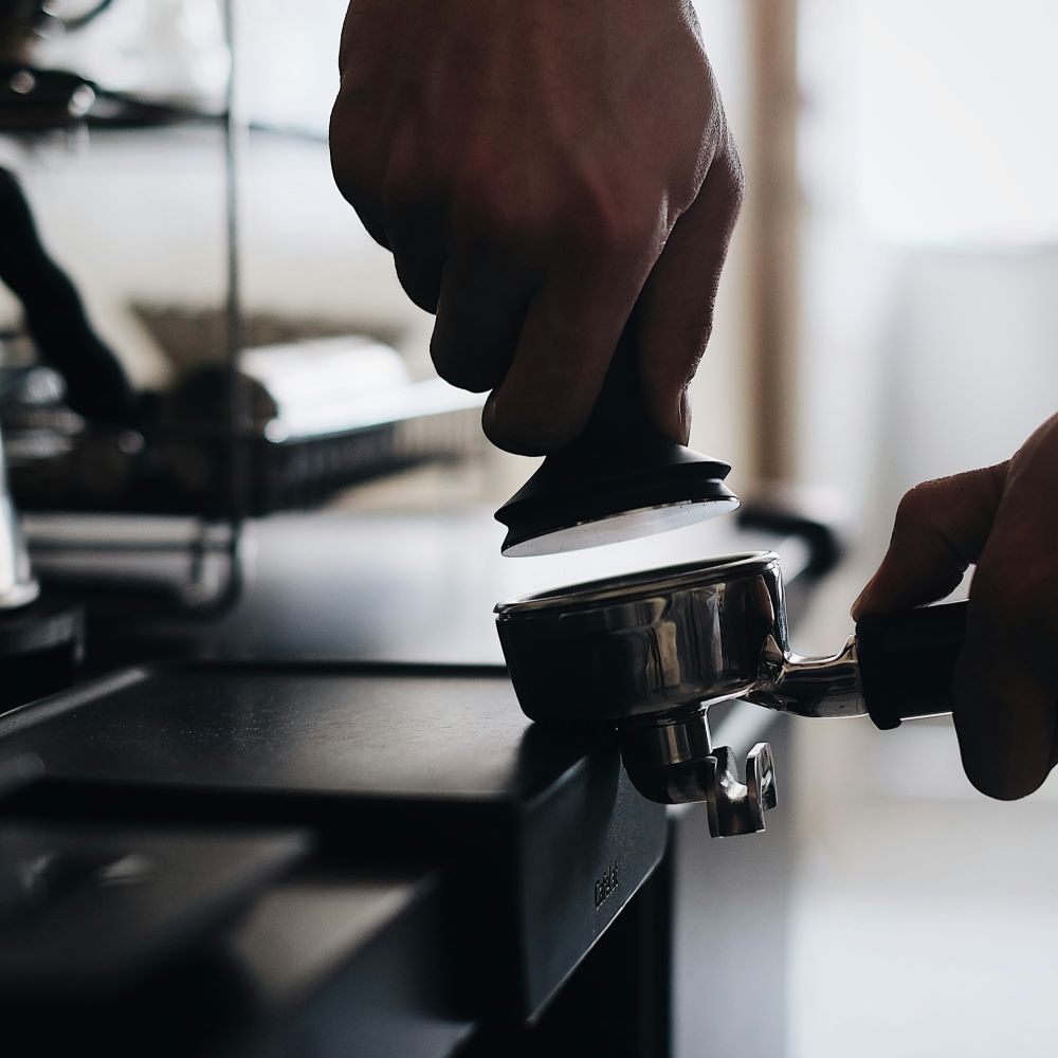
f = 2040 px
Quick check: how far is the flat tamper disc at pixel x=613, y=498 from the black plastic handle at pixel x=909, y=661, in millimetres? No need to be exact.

85 mm.

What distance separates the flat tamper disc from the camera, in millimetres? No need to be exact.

487 mm.

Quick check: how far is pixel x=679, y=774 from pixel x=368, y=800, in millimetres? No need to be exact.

96 mm.

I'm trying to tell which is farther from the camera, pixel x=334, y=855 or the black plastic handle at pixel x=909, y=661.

The black plastic handle at pixel x=909, y=661.

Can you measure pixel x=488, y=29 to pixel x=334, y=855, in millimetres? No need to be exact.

210 mm.

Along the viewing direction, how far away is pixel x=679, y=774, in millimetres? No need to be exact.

492 mm.

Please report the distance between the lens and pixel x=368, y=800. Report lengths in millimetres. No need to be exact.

427 mm.

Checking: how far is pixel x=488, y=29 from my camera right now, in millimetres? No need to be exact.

504 mm.

